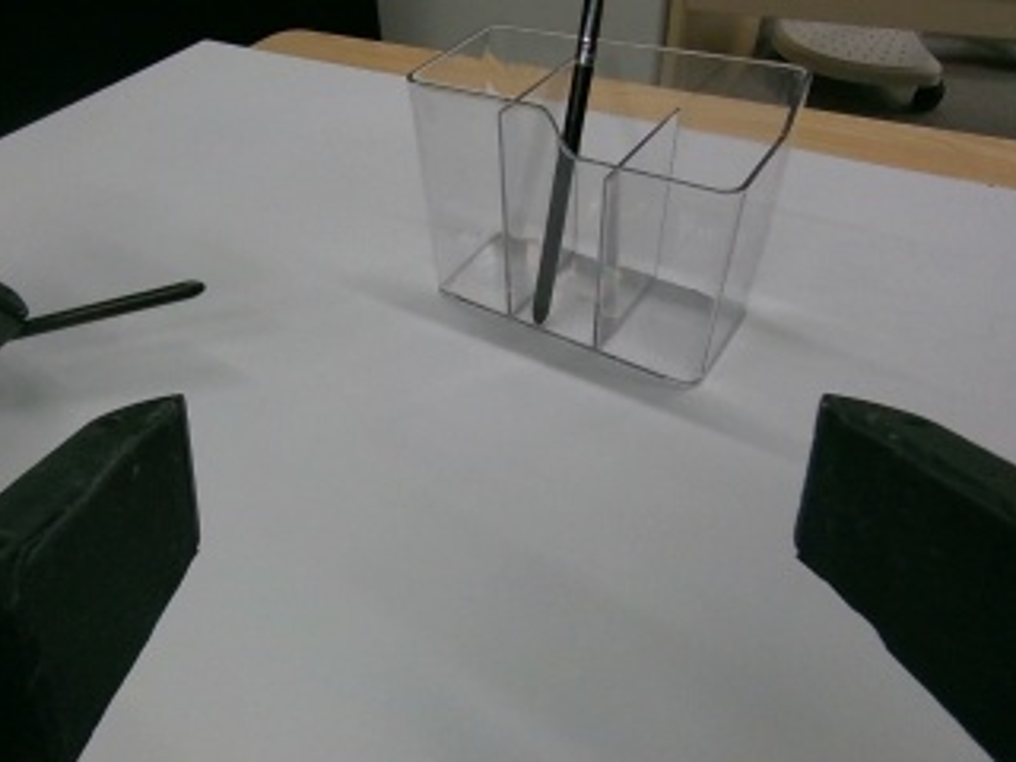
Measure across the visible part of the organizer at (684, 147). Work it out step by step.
Real size: about 11.3 cm
Edge pixels: (540, 329), (619, 44)
Size in pixels = sqrt((619 - 540)^2 + (329 - 44)^2) = 296 px
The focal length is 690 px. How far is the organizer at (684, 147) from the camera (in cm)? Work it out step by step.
Distance from the camera = focal length * real size / size in pixels = 690 * 11.3 / 296 = 26.3 cm
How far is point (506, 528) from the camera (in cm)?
23.2
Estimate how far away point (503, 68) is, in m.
0.285
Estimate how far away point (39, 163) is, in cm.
48.3
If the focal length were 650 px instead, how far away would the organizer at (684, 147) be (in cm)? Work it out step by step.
Distance from the camera = focal length * real size / size in pixels = 650 * 11.3 / 296 = 24.8 cm
